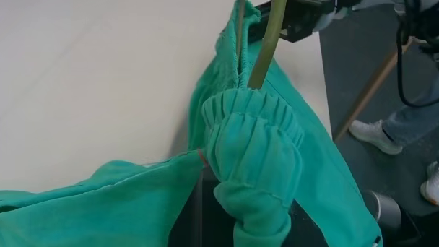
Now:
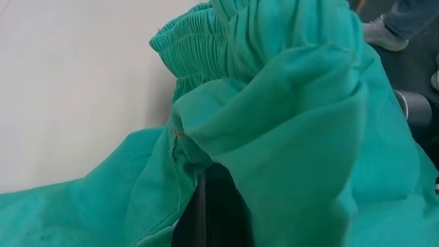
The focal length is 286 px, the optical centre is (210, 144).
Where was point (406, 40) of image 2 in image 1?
[400, 147]
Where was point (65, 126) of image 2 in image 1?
[86, 150]
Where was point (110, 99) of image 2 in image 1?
[129, 137]
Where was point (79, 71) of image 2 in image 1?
[110, 109]
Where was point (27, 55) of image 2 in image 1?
[72, 87]
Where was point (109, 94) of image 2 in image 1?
[128, 134]
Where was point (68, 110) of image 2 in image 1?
[93, 138]
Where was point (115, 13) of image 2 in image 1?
[150, 72]
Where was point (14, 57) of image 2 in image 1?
[61, 87]
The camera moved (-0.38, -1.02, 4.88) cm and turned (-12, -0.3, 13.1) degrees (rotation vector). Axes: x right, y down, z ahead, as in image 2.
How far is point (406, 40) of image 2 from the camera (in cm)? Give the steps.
Match in image 1: (400, 147)
Lens distortion: small
With the camera's turn undone = (400, 147) rotated by (12, 0.3, -13.1) degrees = (398, 41)
Shift in x = 398 - 406 = -8 px, too small to triangulate
Estimated depth ≈ 124.1 cm
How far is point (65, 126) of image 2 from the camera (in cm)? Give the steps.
Match in image 1: (86, 150)
Lens distortion: small
With the camera's turn undone = (86, 150) rotated by (12, 0.3, -13.1) degrees = (85, 118)
Shift in x = 85 - 65 = 20 px
Pixels from centre = 85 - 210 = -125 px
Depth = (focal length · move right - pixels from centre · move ahead) / shift = (286 · (-0.38) - (-125) · 4.88) / 20 = (-108.68 - (-610)) / 20 = 501.32 / 20 = 25.1 cm
